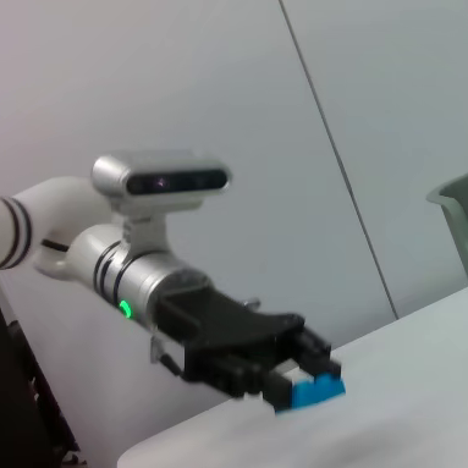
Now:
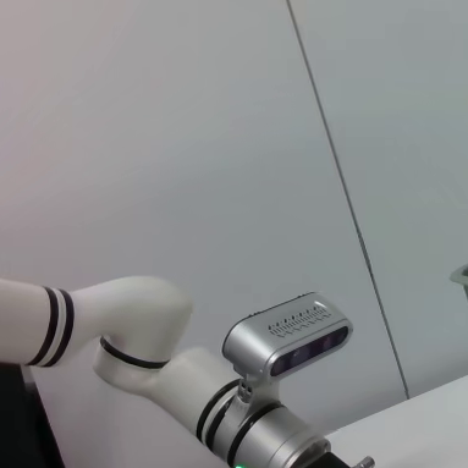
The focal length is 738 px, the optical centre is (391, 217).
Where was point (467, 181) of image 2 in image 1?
[446, 97]
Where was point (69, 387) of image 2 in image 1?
[53, 327]
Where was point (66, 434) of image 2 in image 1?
[55, 372]
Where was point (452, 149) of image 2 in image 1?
[429, 65]
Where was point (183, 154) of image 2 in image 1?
[148, 83]
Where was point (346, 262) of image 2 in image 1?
[326, 187]
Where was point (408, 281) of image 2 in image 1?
[391, 203]
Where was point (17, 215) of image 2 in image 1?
out of view
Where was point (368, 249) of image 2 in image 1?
[348, 173]
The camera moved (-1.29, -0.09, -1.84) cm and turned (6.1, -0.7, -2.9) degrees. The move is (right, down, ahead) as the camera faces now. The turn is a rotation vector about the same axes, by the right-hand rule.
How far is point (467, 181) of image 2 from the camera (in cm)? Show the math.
Match in image 1: (446, 97)
Lens distortion: small
Corrected for the turn = (446, 97) rotated by (-6.1, 0.7, 2.9) degrees = (458, 180)
Shift in x = 458 - 467 = -9 px, too small to triangulate
Depth: about 96.1 cm
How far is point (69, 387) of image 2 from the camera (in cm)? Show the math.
Match in image 1: (53, 327)
Lens distortion: small
Corrected for the turn = (53, 327) rotated by (-6.1, 0.7, 2.9) degrees = (50, 391)
Shift in x = 50 - 69 = -19 px
Pixels from centre = 50 - 391 = -341 px
Depth = (focal length * move right - pixels from centre * move ahead) / shift = (738 * (-1.29) - (-341) * (-1.84)) / (-19) = (-952.02 - 627.44) / (-19) = -1579.46 / (-19) = 83.1 cm
